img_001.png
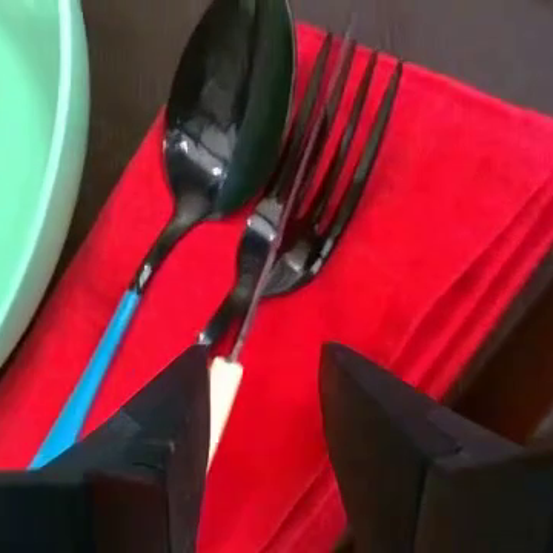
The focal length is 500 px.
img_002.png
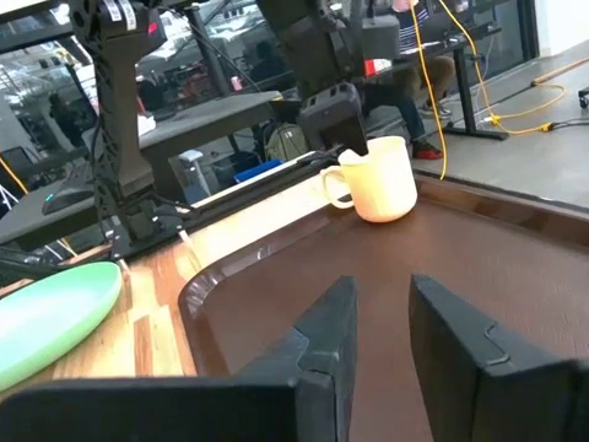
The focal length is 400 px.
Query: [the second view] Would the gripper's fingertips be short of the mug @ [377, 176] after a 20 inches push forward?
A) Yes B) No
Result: B
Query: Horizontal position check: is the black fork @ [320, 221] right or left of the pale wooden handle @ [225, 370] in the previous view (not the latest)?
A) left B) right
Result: B
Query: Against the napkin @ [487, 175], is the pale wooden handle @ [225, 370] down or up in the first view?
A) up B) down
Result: B
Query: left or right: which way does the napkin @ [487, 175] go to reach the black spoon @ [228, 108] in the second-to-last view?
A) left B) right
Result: A
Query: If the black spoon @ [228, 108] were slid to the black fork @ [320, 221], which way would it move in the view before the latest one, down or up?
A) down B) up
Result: A
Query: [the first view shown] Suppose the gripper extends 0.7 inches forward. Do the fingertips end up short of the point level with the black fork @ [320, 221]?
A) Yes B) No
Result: A
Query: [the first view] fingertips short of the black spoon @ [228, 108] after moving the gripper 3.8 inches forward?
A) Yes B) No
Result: B
